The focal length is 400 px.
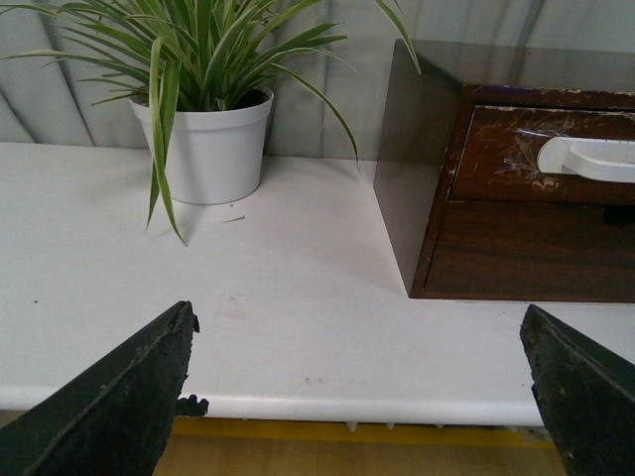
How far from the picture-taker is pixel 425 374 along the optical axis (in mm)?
330

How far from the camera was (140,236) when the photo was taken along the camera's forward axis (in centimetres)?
48.2

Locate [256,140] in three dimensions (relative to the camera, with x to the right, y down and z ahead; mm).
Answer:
(-82, -139, 530)

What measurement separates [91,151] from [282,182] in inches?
14.03

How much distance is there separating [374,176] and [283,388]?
0.432m

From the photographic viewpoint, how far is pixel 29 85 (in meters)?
0.626

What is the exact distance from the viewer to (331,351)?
34.6 centimetres

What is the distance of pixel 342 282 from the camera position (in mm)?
427

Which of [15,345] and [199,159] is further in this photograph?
[199,159]

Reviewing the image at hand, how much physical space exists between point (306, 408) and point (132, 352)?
25.0 centimetres

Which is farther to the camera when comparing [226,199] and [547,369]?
[226,199]

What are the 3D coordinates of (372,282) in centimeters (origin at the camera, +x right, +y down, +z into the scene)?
(5.9, 4.1, 42.8)

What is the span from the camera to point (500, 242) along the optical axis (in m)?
0.365

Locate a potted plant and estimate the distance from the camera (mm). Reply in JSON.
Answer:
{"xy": [208, 150], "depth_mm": 491}

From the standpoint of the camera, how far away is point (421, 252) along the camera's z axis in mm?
372

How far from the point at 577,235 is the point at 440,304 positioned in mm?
141

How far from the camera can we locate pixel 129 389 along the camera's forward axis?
71 mm

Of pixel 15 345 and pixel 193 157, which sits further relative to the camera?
pixel 193 157
